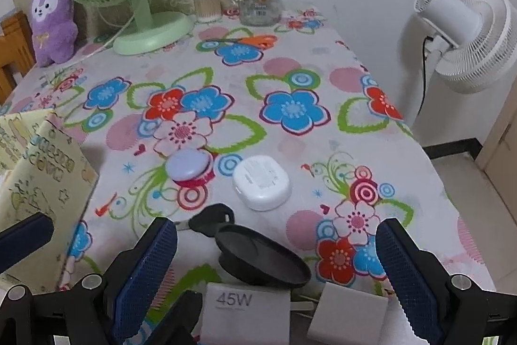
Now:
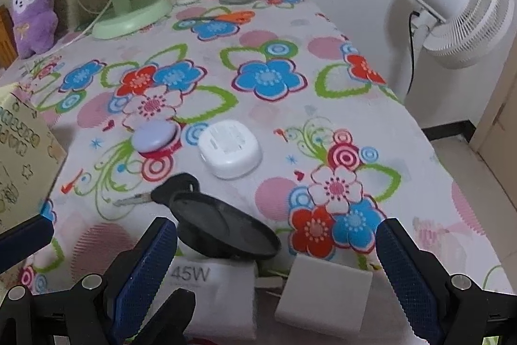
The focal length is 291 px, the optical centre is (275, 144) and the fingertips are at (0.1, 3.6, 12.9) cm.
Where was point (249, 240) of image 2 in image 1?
[278, 265]
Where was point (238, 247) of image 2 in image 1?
[269, 273]
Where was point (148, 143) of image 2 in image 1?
[183, 172]
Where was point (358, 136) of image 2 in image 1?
[376, 172]
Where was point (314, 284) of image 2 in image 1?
[339, 307]
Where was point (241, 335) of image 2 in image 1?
out of view
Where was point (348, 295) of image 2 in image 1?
[367, 316]
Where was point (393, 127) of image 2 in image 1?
[408, 164]
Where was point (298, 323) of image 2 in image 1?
[326, 340]
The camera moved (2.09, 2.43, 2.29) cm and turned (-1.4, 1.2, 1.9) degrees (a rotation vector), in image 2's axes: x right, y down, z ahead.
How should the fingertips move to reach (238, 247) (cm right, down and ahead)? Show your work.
Match in image 1: (269, 273)
Lens distortion: too large to triangulate
Estimated depth ≈ 15.1 cm
Right of the camera ≈ -2.0 cm
Down from the camera ≈ 5.6 cm
Offset = (right, down, depth) − fingertips = (-2.0, 5.6, 15.1) − (0.1, 3.6, 12.9) = (-2.1, 2.0, 2.2) cm
If I closed now, would that point be between the fingertips? no
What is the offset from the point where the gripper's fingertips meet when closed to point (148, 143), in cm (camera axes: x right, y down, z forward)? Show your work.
Match in image 1: (183, 172)
Lens distortion: too large to triangulate
Estimated depth ≈ 24.2 cm
Right of the camera ≈ -11.3 cm
Down from the camera ≈ 0.0 cm
Offset = (right, down, depth) − fingertips = (-11.3, 0.0, 24.2) − (0.1, 3.6, 12.9) = (-11.4, -3.6, 11.3) cm
If I closed now, would that point be between the fingertips? no
